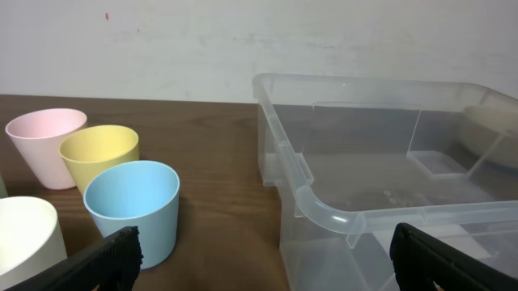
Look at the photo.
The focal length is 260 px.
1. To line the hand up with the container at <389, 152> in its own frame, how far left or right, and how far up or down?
The sideways and vertical offset from the gripper's axis to the container at <389, 152> is 23.1 centimetres to the right and 14.5 centimetres down.
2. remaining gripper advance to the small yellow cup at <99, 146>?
The small yellow cup at <99, 146> is 21.0 centimetres ahead.
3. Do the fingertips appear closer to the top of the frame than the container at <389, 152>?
No.
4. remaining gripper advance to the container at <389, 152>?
The container at <389, 152> is 34.7 centimetres ahead.
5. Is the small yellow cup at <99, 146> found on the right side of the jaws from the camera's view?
No
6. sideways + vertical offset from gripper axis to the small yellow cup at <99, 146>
In the gripper frame, pointing the fingers straight at the small yellow cup at <99, 146> calls for a shift of 19.3 centimetres to the left and 6.6 centimetres down.
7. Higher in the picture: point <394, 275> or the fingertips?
The fingertips are higher in the picture.
